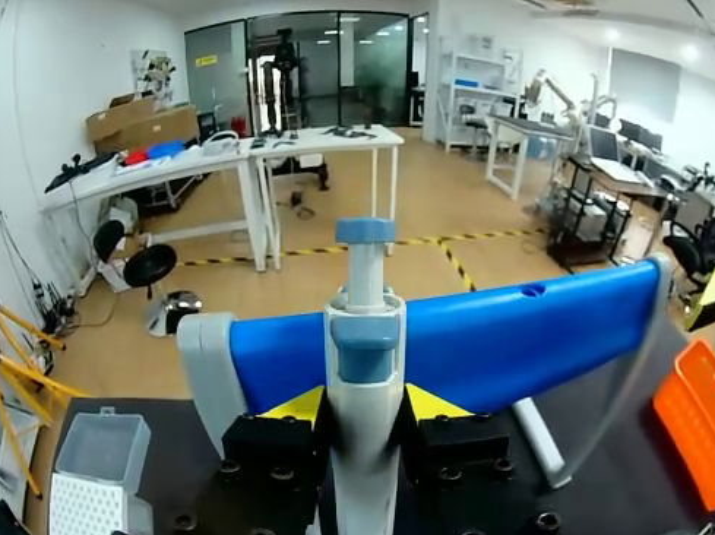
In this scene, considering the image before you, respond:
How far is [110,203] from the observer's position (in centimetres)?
214.2

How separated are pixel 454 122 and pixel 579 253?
2.741 metres

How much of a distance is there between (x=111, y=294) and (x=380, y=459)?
7.657ft

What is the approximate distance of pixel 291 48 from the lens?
223.5 cm

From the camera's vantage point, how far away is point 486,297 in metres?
0.125

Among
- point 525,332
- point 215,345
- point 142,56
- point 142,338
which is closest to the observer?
point 215,345

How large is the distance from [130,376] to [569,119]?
3464 millimetres

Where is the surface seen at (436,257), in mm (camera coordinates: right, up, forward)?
(505, 61, 1945)

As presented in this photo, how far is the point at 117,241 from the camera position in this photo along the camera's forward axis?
1.263 m

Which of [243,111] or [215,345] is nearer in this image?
[215,345]

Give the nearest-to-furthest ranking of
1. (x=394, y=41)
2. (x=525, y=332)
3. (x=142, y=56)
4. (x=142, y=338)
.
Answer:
(x=525, y=332) → (x=142, y=338) → (x=142, y=56) → (x=394, y=41)

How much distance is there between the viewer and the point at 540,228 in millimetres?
2296

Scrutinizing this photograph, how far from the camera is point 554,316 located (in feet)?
0.410

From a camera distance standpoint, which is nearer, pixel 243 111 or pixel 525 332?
pixel 525 332

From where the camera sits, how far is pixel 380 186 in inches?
115.46

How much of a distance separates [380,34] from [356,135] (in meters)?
4.343

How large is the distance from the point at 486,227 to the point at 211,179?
3.033m

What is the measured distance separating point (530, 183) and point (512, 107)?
1.639 meters

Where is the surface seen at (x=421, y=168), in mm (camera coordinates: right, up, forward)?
(735, 1135, 3389)

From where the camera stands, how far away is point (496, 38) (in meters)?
3.306

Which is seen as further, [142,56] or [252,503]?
[142,56]

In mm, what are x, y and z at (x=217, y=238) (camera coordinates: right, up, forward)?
(-1071, 220, 2197)

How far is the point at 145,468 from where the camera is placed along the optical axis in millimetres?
255
